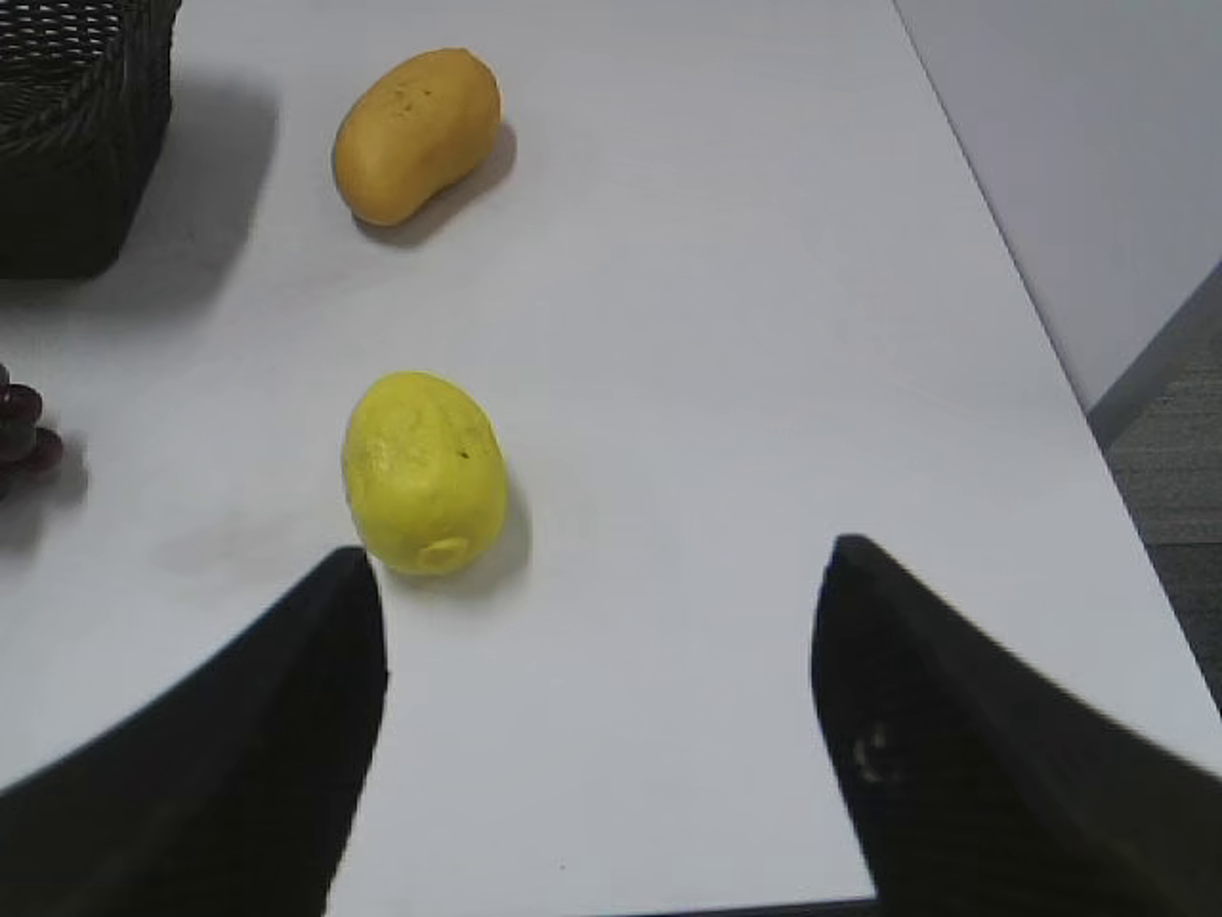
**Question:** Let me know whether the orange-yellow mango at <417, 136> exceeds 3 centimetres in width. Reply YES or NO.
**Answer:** YES

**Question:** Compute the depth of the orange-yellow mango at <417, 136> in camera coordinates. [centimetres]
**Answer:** 46.3 centimetres

